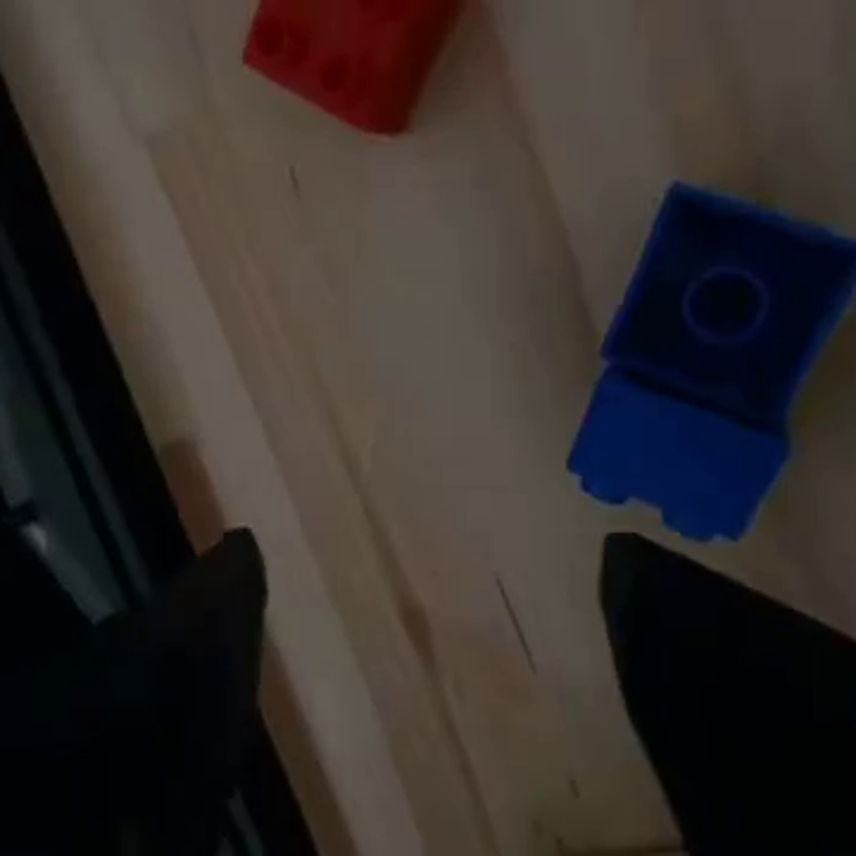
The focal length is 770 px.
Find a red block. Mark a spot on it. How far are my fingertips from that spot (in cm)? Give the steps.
Where the fingertips would meet: pixel (452, 569), depth ≈ 11.0 cm
Red block: pixel (357, 48), depth ≈ 14.5 cm
Forward = object depth - fingertip depth = 14.5 - 11.0 = 3.5 cm
Right of the fingertips ≈ -1.4 cm
Down from the fingertips ≈ -9.2 cm
Straight-line distance = sqrt(forward^2 + right^2 + down^2) = sqrt(3.5^2 + (-1.4)^2 + (-9.2)^2) = 9.9 cm
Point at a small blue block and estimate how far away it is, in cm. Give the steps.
Location: (716, 357)
Edge pixels: (649, 504), (775, 211)
Apparent size = sqrt((775 - 649)^2 + (504 - 211)^2) = 319 px
Real size ≈ 5.1 cm
Distance = focal length * real size / apparent size = 770 * 5.1 / 319 = 12.3 cm
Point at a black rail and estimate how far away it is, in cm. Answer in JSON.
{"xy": [63, 338], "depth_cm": 21.5}
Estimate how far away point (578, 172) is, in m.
0.151
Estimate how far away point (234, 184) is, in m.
0.187
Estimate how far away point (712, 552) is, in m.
0.162
